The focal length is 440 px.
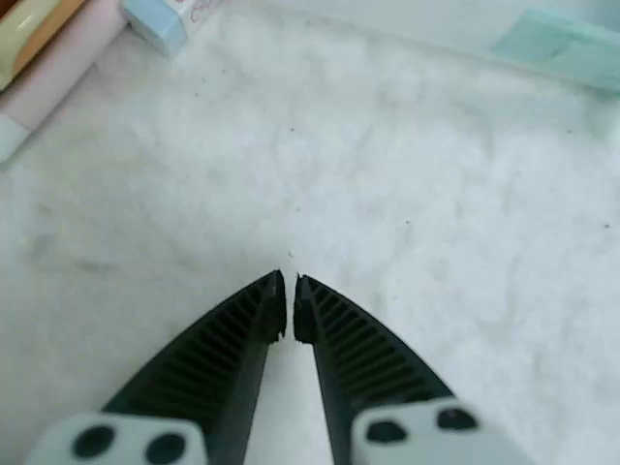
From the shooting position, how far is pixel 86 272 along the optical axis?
136 millimetres

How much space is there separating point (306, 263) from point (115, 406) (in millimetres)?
70

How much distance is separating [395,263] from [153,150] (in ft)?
0.284

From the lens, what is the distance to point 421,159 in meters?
0.146

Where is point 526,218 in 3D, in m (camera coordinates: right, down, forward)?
(0.069, -0.005, 0.147)

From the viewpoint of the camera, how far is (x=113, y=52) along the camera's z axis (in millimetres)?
143

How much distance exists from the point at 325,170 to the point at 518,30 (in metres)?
0.079

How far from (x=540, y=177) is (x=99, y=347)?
0.153 metres

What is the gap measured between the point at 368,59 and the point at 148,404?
0.400 feet

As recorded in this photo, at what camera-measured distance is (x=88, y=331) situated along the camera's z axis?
13.5 cm

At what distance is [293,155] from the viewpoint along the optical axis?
0.144 m

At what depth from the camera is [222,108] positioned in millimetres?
144

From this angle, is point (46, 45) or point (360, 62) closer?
point (46, 45)

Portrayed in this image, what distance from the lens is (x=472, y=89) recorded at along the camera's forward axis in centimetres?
14.9

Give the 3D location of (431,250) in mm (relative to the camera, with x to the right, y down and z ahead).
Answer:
(37, 6, 144)

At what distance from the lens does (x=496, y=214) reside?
14.7cm

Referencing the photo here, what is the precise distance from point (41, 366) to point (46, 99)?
0.079m

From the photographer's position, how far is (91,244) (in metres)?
0.137

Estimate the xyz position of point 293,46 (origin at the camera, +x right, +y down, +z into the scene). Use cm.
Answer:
(-0.9, -6.3, 14.7)
